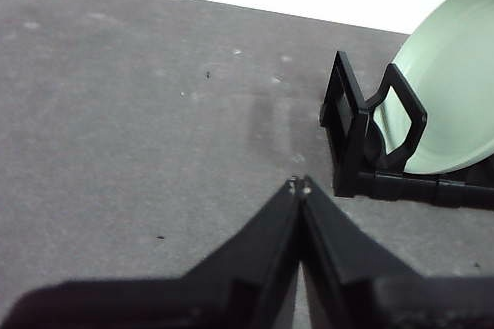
In a straight line, is the rack seen at (x=392, y=160) within 600 millimetres of where the gripper's fingertips are?
Options: No | Yes
Answer:
Yes
Could you check whether the green plate seen at (x=482, y=69) is right or left of the gripper in this image?
Options: left | right
Answer:
right
Hey, in this wrist-cam shot, is the rack seen at (x=392, y=160) down or up from the green plate seen at (x=482, y=69)?
Options: down | up
Answer:
down
